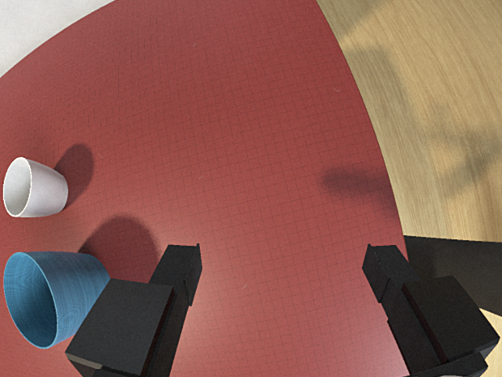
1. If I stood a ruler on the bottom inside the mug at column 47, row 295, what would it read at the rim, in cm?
7.5
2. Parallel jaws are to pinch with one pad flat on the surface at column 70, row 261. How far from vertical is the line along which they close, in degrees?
86
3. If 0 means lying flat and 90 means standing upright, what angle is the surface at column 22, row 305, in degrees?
89
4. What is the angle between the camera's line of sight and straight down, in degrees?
10
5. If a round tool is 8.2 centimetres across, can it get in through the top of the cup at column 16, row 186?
No.
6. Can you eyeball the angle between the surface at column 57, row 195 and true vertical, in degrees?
9
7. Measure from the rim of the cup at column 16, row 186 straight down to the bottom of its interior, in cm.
4.9
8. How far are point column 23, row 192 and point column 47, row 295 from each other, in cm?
11.0
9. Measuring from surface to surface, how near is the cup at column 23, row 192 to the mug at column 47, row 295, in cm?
4.0
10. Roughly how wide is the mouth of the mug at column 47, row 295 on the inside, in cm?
7.5
